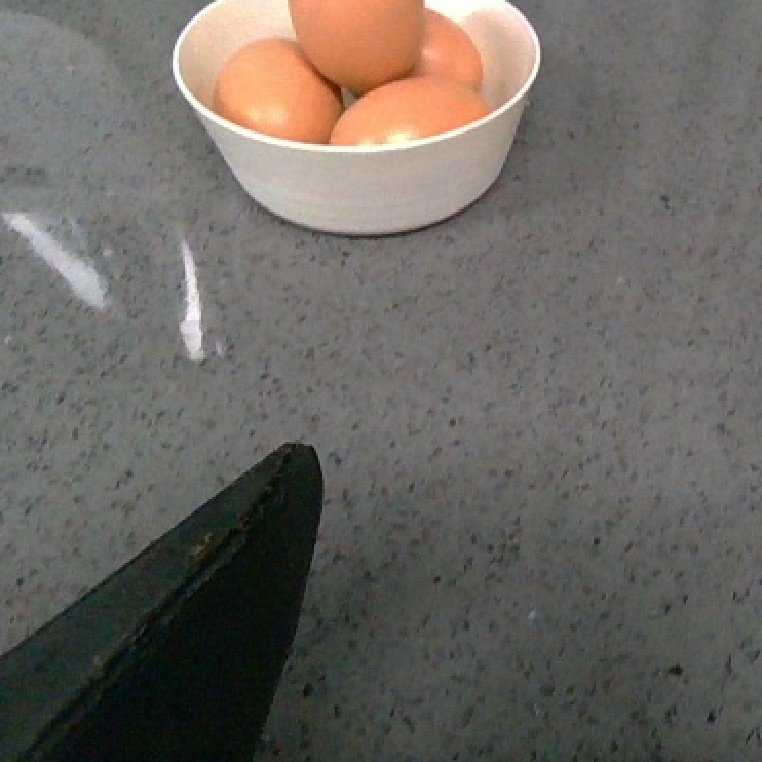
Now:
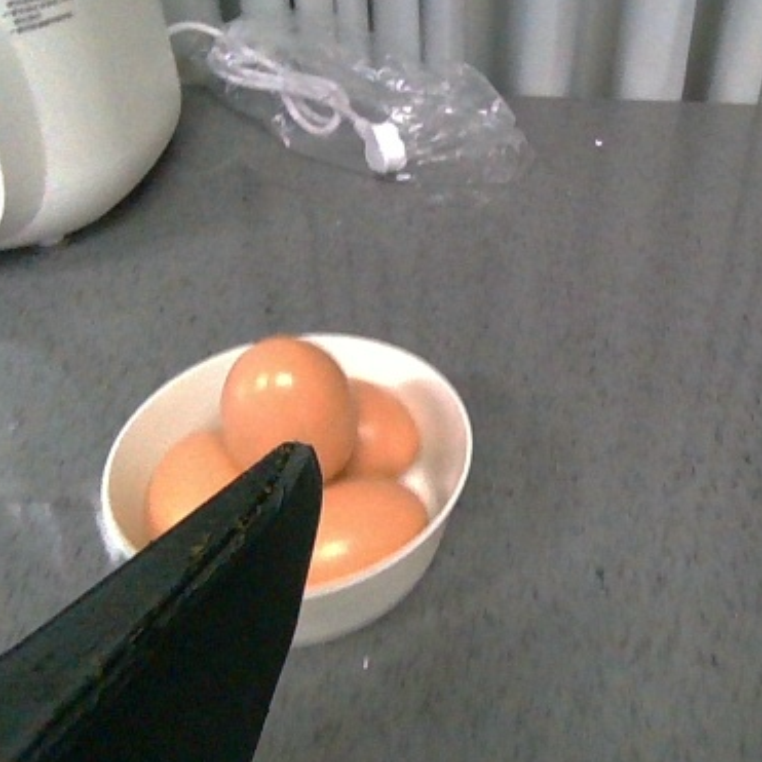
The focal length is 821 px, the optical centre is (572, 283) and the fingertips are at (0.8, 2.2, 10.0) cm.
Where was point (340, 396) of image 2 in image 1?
out of view
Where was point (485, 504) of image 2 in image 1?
[547, 142]
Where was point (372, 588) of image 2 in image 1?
[443, 163]
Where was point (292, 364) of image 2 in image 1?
out of view
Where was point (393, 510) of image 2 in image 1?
[460, 100]
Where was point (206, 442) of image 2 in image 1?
[272, 44]
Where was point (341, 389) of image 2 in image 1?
out of view
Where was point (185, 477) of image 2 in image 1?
[254, 68]
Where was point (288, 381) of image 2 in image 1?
out of view
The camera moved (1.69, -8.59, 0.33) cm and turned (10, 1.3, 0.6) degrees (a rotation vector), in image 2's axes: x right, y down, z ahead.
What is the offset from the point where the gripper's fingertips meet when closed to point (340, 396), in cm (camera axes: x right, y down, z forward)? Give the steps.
Match in image 1: out of view, so can't triangulate
Depth ≈ 26.8 cm
Right of the camera = (x - centre x) * depth / focal length = (340 - 572) * 26.8 / 821 = -7.6 cm
Down from the camera = (y - centre y) * depth / focal length = (396 - 283) * 26.8 / 821 = 3.7 cm
Offset = (right, down, depth) - fingertips = (-7.6, 3.7, 26.8) - (0.8, 2.2, 10.0) = (-8.4, 1.5, 16.8) cm
If I closed now, would that point be between the fingertips? no
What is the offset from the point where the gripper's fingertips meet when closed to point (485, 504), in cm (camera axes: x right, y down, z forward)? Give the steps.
Match in image 1: (547, 142)
Lens distortion: small
Corrected for the turn = (547, 142) rotated by (-10, -1.3, -0.6) degrees = (528, 287)
Parallax in y = 287 - 504 = -217 px
Pixels from centre = 287 - 283 = 4 px
Depth = (focal length * move down - pixels from centre * move ahead) / parallax = (821 * (-8.59) - 4 * 0.33) / (-217) = (-7052.39 - 1.32) / (-217) = -7053.71 / (-217) = 32.5 cm
Right of the camera = (x - centre x) * depth / focal length = (485 - 572) * 32.5 / 821 = -3.4 cm
Down from the camera = (y - centre y) * depth / focal length = (504 - 283) * 32.5 / 821 = 8.7 cm
Offset = (right, down, depth) - fingertips = (-3.4, 8.7, 32.5) - (0.8, 2.2, 10.0) = (-4.2, 6.5, 22.5) cm
If I closed now, would that point be between the fingertips? no
